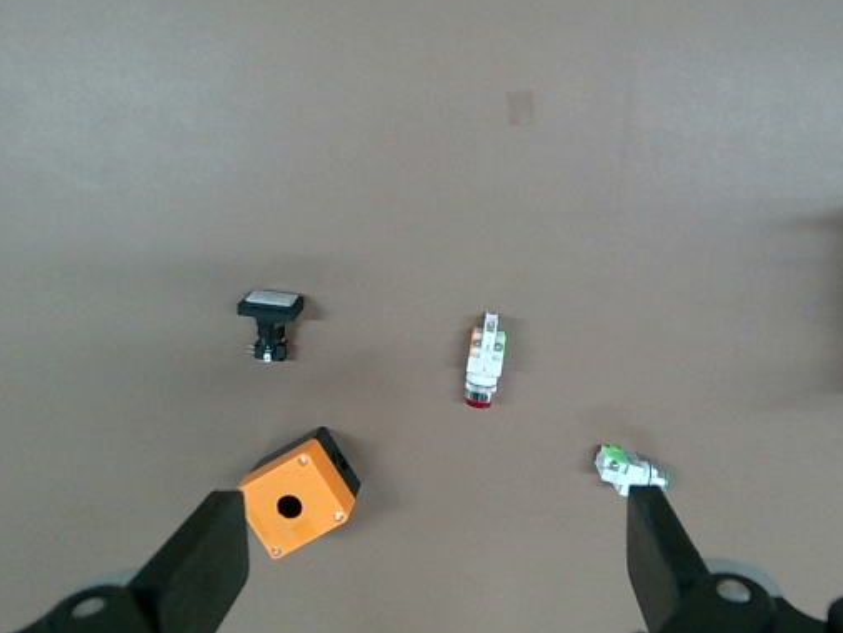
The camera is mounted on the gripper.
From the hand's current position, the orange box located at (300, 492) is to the left.
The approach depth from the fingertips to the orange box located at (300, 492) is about 37 cm.
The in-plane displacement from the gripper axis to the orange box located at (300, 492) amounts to 14 cm to the left and 17 cm down.
